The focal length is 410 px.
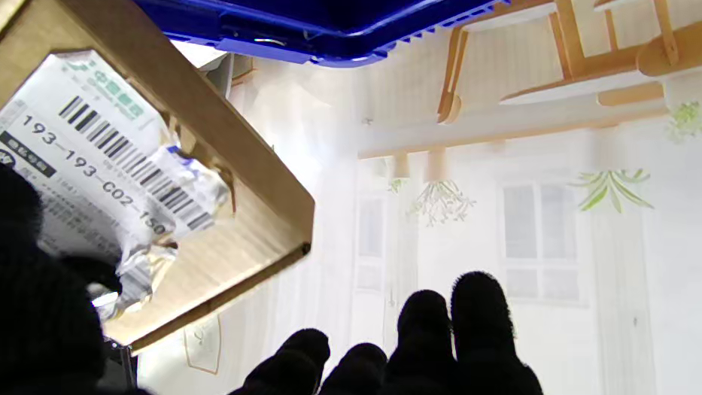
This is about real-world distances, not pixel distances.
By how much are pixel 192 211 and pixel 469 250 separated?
504 millimetres

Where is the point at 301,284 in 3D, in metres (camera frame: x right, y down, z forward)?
(-0.089, 0.153, 0.718)

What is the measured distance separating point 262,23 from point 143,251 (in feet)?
0.558

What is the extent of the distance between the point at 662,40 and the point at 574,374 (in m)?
0.403

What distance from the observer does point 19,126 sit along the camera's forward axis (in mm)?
110

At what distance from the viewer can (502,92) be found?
598 millimetres

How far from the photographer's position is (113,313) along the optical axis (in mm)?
149

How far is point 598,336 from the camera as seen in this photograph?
0.485 m

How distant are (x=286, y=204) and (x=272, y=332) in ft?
2.149

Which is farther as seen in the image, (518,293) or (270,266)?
(518,293)

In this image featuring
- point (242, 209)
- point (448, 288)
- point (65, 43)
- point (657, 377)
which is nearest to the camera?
point (65, 43)

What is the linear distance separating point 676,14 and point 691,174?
0.628 ft

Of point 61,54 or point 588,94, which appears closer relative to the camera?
point 61,54

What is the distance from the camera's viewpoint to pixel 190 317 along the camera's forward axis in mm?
153

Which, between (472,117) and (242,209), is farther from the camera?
(472,117)

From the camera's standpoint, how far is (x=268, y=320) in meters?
0.742

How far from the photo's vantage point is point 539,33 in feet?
1.915

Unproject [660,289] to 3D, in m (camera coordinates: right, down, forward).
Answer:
(0.329, 0.098, 0.466)

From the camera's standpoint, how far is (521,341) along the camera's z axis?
0.525 meters

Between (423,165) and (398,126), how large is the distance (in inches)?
3.12

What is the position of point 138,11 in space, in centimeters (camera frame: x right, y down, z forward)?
(-6.4, -5.6, 11.7)

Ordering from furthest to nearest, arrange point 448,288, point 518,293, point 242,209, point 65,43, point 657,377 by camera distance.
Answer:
point 448,288 > point 518,293 > point 657,377 > point 242,209 > point 65,43

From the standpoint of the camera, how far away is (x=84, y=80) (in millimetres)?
104
